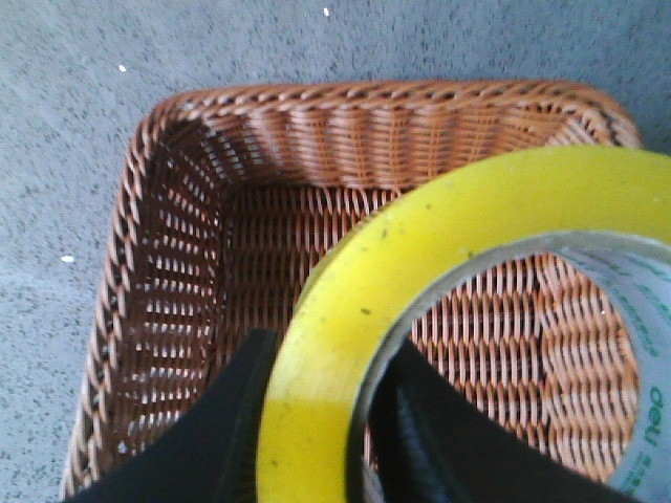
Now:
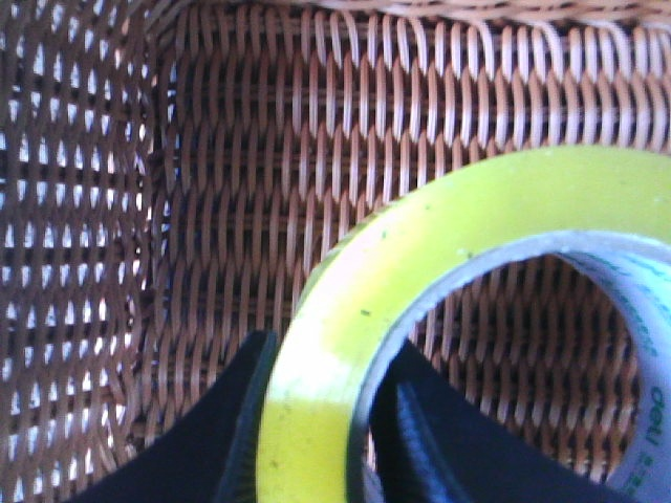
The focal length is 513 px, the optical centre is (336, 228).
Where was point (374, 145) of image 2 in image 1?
hidden
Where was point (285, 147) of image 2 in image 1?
[292, 259]
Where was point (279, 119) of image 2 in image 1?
[288, 244]
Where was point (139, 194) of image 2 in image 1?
[210, 288]
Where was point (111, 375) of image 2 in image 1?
[191, 393]
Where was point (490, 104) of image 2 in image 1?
hidden
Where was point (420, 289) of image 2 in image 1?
moved
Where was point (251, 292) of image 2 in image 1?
hidden
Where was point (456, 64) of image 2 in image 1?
hidden
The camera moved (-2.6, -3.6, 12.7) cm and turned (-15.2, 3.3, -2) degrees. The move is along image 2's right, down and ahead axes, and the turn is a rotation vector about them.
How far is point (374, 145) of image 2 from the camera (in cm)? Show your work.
Same point in image 1: hidden, so can't triangulate
Depth: about 17.0 cm
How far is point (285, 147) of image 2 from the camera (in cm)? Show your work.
Same point in image 1: (292, 259)
Lens distortion: small
With the camera's turn undone = (292, 259) rotated by (15.2, -3.3, 2) degrees = (262, 119)
Parallax in y = 119 - 147 = -28 px
Pixels from centre = 119 - 228 = -109 px
Depth = (focal length * move down - pixels from centre * move ahead) / parallax = (513 * (-3.6) - (-109) * 12.7) / (-28) = (-1846.8 - (-1384.3)) / (-28) = -462.5 / (-28) = 16.5 cm
